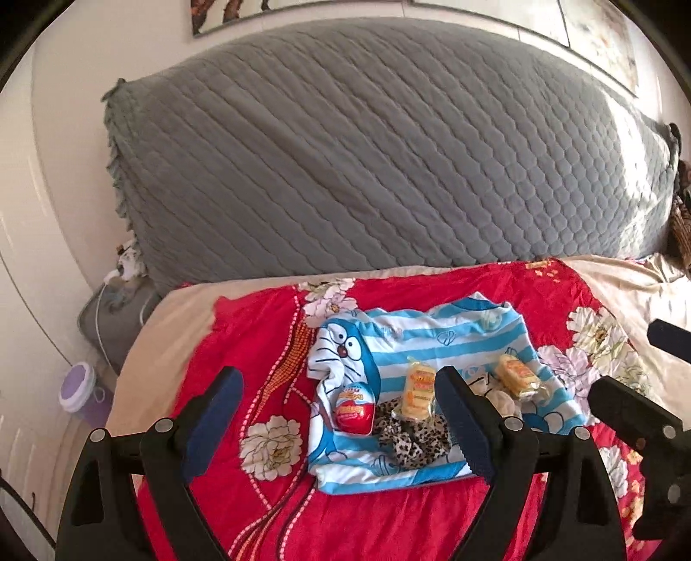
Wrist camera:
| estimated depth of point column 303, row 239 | 21.8 in |
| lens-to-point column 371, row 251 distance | 22.3 in |
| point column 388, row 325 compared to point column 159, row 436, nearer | Point column 159, row 436 |
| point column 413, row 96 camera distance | 15.6 in |
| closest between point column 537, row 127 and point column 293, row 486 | Point column 293, row 486 |
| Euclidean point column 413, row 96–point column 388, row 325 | 17.1 in |
